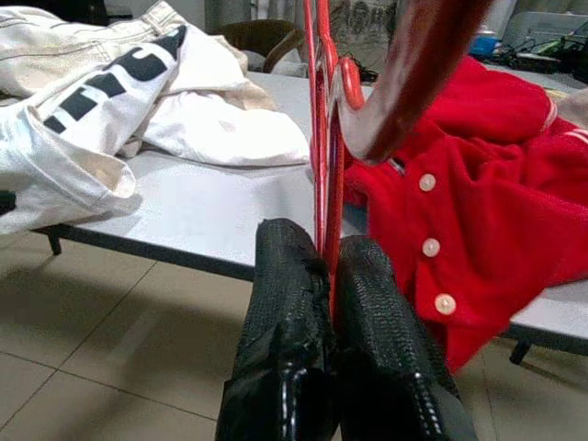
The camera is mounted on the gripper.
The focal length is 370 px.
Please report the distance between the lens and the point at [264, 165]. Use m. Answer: approximately 0.407 metres
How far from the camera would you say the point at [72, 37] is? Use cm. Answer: approximately 48.3 centimetres
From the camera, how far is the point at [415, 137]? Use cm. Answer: approximately 27.5 centimetres
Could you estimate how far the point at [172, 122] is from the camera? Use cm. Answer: approximately 40.8 centimetres
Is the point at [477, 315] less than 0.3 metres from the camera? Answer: yes
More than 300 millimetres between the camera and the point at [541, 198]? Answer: no
